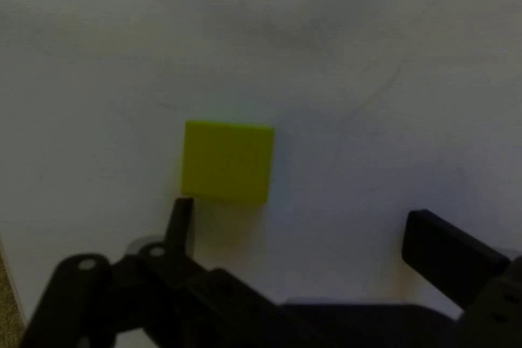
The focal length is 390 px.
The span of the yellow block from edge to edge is 3.3 cm.
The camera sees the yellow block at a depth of 14.3 cm.
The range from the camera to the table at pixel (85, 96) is 16.0 cm.
